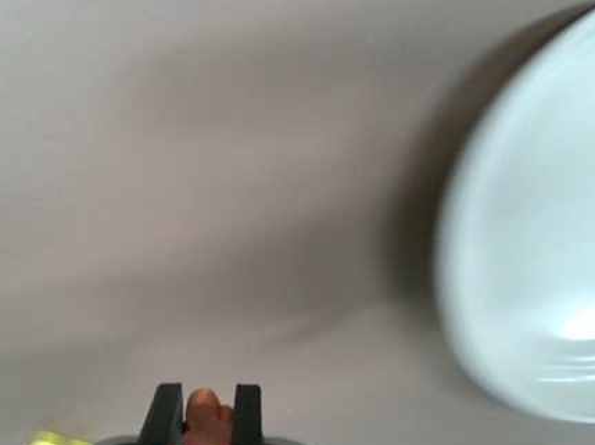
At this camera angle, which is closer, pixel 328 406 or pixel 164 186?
pixel 164 186

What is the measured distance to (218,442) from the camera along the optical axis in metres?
0.145

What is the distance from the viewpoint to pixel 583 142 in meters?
0.236

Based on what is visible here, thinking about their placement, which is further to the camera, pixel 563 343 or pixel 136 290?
pixel 563 343

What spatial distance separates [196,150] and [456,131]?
0.351ft

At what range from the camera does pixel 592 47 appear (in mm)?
218

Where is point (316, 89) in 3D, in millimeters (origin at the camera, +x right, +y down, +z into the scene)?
(7, -52, 211)

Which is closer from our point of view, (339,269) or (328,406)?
(339,269)

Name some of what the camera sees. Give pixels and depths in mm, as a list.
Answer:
- beige plate (576, 222): 249 mm

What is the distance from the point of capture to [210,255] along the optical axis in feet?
0.741

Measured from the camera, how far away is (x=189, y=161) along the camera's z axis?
211 millimetres

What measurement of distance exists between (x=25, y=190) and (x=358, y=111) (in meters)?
0.136

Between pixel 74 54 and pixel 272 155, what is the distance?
84mm

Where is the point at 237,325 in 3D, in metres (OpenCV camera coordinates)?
(-0.027, 0.046, 0.239)

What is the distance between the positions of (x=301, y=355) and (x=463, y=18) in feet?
0.519

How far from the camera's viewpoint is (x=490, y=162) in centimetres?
22.6

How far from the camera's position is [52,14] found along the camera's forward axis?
7.23 inches

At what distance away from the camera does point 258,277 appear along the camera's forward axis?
0.234 metres
